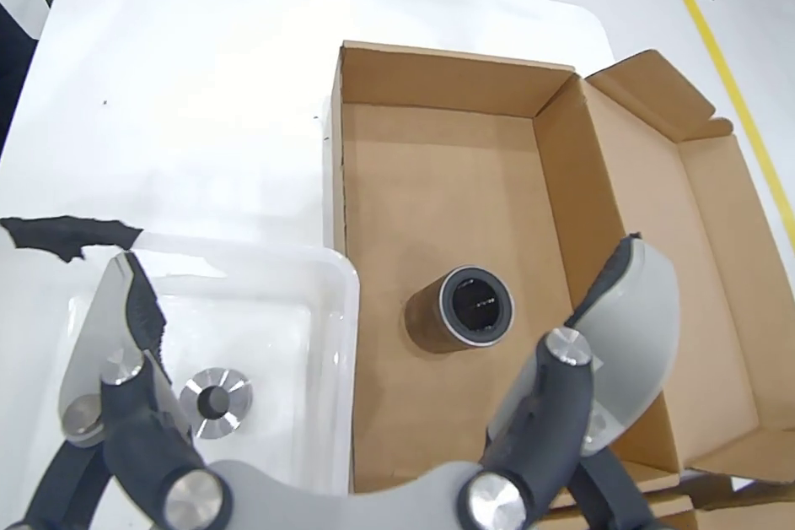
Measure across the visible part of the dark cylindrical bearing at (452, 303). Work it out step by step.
Actual size ≈ 4.7 cm
Endpoints: (438, 278), (478, 347)
Size in the image = √((478 - 438)² + (347 - 278)²) = 80 px
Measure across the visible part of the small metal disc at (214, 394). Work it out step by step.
Actual size ≈ 3.8 cm
Endpoints: (203, 369), (232, 431)
Size in the image = √((232 - 203)² + (431 - 369)²) = 68 px
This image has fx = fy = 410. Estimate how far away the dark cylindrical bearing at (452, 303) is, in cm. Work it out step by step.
Distance from the camera = focal length × actual size / size in the image = 410 × 4.7 / 80 = 24.1 cm
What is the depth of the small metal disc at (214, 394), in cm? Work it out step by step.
Distance from the camera = focal length × actual size / size in the image = 410 × 3.8 / 68 = 22.9 cm
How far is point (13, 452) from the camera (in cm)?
22.8
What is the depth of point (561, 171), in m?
0.358
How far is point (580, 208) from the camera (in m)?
0.334
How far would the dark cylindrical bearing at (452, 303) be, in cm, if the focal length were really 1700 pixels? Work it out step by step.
Distance from the camera = focal length × actual size / size in the image = 1700 × 4.7 / 80 = 99.9 cm
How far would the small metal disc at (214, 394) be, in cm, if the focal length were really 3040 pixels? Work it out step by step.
Distance from the camera = focal length × actual size / size in the image = 3040 × 3.8 / 68 = 169.9 cm
